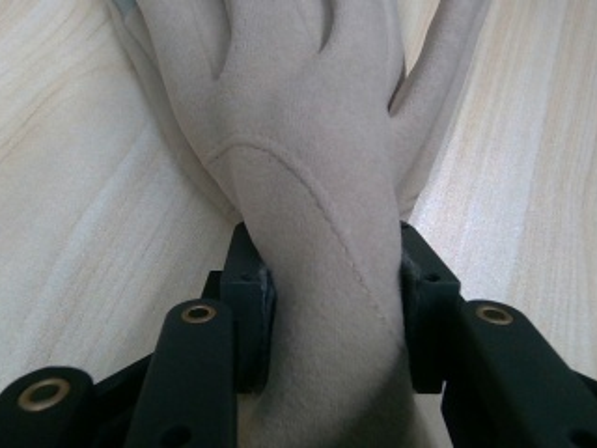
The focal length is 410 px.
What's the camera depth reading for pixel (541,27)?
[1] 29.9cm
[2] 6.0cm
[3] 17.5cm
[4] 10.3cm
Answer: 3
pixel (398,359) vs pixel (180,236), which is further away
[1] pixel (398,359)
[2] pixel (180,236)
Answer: 2
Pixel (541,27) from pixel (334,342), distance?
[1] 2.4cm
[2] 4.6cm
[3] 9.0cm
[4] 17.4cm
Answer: 4
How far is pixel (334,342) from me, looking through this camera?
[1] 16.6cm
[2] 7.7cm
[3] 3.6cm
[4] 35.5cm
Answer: 2
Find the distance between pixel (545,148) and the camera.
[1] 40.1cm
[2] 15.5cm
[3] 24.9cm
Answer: 2
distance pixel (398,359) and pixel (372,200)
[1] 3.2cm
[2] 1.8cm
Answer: 1
